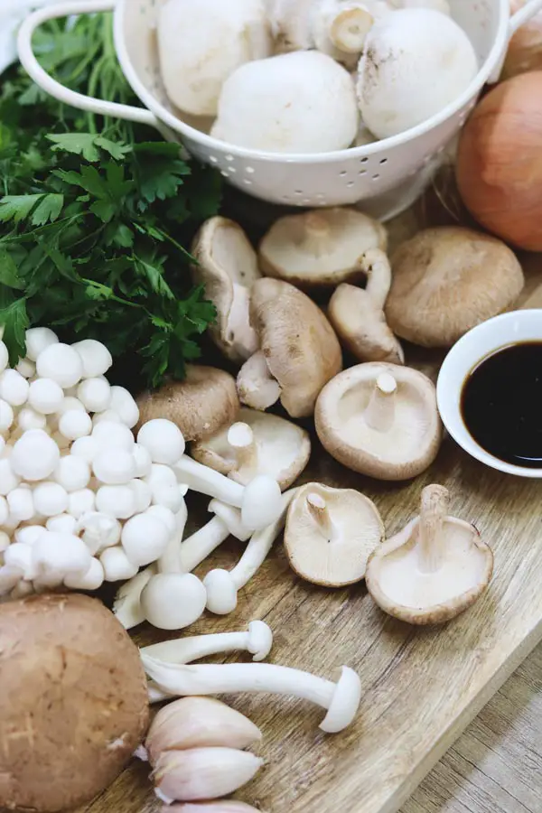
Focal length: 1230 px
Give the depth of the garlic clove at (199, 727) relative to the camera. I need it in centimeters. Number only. 35.8
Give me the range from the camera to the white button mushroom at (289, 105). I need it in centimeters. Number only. 41.8
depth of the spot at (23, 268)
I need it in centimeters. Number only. 40.2
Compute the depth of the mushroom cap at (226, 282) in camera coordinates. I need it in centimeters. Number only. 42.8
